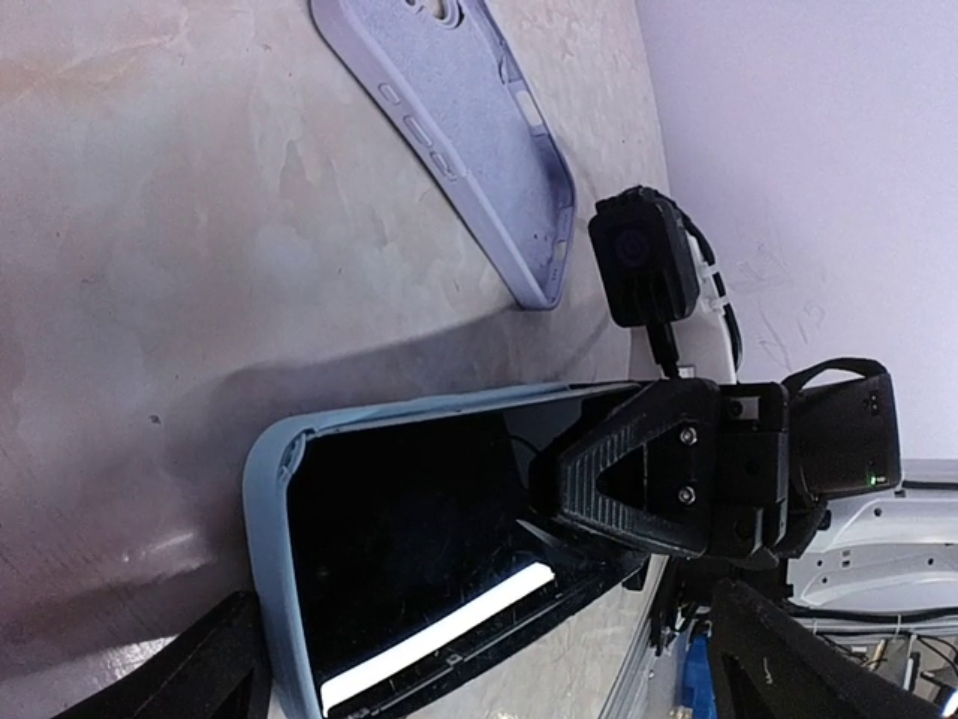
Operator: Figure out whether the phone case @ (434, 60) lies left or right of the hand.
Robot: With respect to the fingers, the phone case @ (434, 60) is located on the left.
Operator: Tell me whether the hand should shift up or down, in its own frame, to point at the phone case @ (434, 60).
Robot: In the gripper's own frame, pointing straight at the phone case @ (434, 60) requires the gripper to move up.
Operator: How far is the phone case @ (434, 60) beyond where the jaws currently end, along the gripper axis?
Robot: Moving straight along its axis, the tool tip reaches the level of the phone case @ (434, 60) after 118 mm.
